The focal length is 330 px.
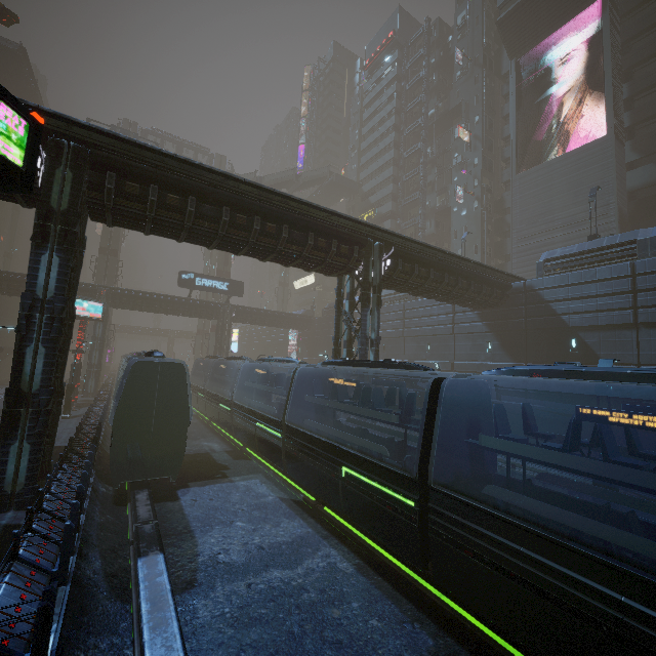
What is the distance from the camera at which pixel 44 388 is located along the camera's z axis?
34.4 ft

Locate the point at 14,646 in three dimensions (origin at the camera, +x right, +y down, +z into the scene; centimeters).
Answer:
(-479, 487, 502)

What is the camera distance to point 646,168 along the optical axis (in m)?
29.7

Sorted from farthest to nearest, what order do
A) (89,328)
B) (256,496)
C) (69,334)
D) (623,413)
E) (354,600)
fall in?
(89,328)
(256,496)
(69,334)
(354,600)
(623,413)

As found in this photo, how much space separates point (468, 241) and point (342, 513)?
40489mm

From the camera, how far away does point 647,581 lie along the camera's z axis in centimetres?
470

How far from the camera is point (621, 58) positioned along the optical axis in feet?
106

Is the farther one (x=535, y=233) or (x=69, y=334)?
(x=535, y=233)

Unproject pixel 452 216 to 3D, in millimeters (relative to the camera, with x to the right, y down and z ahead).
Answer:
(17323, -15470, 45625)

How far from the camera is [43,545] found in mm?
7457

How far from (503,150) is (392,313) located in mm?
26899

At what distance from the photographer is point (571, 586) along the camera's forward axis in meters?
5.48

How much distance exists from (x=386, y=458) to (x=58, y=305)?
41.9ft

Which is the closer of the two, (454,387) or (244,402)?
(454,387)

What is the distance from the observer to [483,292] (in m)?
22.8

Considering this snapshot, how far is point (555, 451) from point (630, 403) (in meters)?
17.6

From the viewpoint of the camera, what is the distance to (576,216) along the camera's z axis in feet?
103

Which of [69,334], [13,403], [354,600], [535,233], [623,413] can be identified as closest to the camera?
[623,413]

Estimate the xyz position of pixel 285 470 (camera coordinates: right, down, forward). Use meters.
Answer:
(-1.98, 6.66, 15.27)

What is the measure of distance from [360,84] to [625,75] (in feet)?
194

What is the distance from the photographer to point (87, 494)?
11.4 m

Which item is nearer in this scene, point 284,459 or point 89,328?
point 284,459

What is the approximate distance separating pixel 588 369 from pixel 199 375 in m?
36.1
